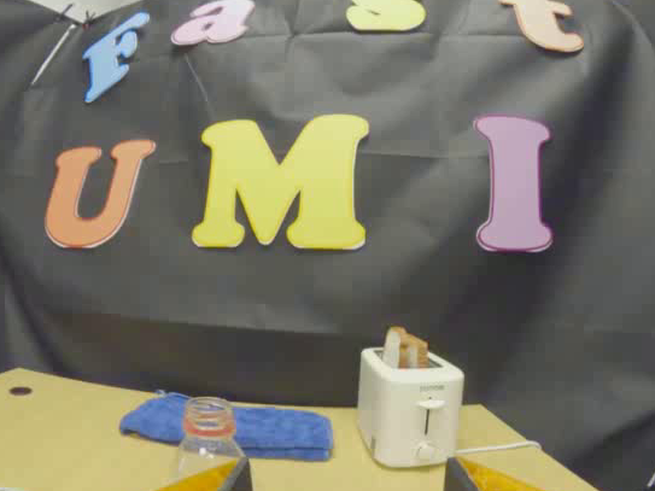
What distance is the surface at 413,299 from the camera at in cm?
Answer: 68.6 centimetres
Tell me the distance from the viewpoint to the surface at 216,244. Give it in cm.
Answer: 72.8 centimetres
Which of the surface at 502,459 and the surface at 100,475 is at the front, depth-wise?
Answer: The surface at 100,475
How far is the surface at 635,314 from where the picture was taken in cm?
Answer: 55.0 centimetres
